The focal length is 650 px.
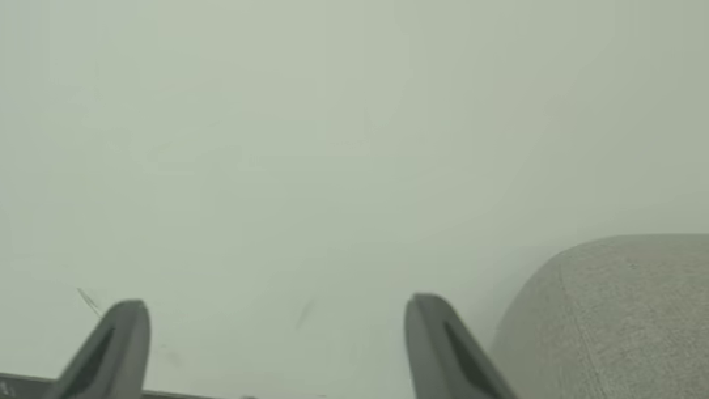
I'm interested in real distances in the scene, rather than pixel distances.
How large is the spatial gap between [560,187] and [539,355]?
18.6 cm

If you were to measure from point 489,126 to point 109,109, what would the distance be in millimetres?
342

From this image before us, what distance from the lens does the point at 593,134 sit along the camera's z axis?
566mm

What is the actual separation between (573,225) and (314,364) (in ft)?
0.975

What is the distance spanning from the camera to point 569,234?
0.606m

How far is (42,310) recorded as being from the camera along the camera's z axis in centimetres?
72.0

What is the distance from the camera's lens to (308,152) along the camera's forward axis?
60.3 centimetres

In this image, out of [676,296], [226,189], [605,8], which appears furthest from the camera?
[226,189]

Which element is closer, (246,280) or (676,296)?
(676,296)

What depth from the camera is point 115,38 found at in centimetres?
57.5

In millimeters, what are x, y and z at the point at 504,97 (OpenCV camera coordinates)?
(117, -78, 562)

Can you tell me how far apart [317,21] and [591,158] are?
0.249 meters

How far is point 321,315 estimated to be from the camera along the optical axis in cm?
68.0

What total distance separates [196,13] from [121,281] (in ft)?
0.992

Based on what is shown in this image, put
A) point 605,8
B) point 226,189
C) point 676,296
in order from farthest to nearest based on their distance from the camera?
1. point 226,189
2. point 605,8
3. point 676,296

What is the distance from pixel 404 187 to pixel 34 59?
36.3 cm

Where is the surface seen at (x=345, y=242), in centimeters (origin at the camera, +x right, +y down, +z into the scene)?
(-0.8, 4.3, 63.7)

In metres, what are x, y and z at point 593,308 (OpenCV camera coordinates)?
(0.150, 0.071, 0.437)

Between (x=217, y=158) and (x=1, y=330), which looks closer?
(x=217, y=158)

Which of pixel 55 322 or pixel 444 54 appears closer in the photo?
pixel 444 54

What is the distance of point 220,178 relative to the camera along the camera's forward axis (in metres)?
0.622

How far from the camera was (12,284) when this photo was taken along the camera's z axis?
0.707 m

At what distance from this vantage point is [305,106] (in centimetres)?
58.4
